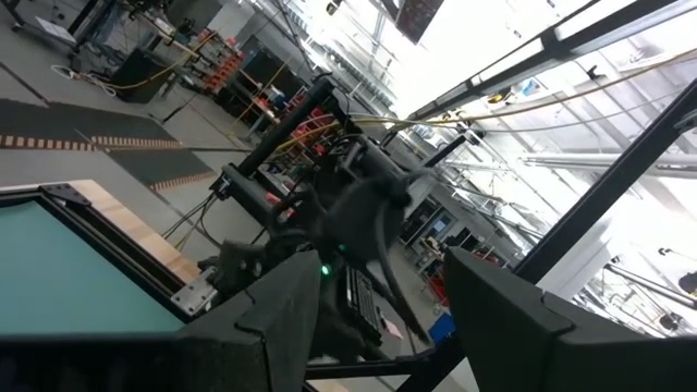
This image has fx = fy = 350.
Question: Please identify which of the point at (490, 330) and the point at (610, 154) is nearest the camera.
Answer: The point at (490, 330).

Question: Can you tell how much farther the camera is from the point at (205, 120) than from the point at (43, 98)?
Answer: About 2.68 m.

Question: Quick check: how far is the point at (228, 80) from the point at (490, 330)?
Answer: About 5.88 m.

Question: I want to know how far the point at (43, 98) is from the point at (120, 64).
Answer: About 1.44 m.

